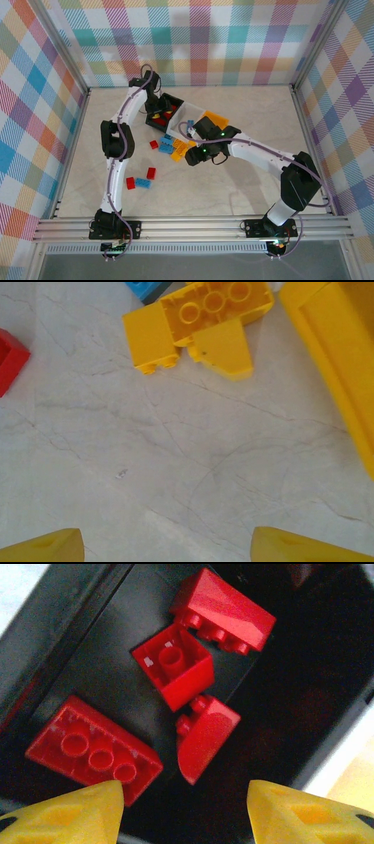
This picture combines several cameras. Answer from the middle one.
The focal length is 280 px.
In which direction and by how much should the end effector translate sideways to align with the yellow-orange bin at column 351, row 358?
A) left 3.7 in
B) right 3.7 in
B
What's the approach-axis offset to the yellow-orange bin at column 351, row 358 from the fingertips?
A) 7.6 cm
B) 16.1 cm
A
